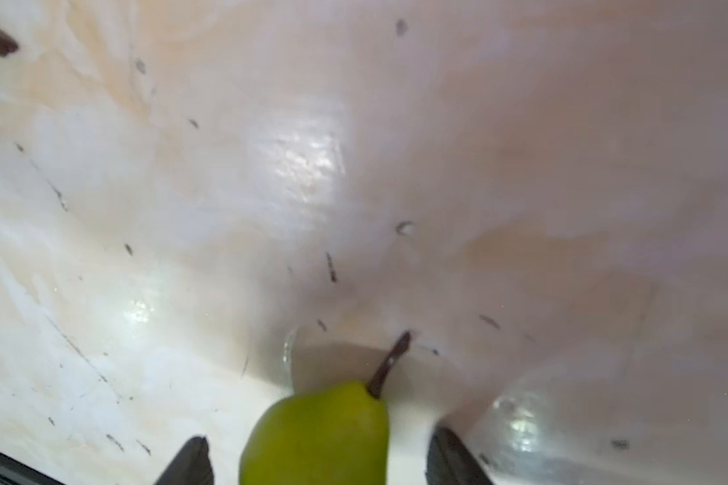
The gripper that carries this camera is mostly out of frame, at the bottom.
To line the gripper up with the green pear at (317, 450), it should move 1 mm right and 13 mm up.
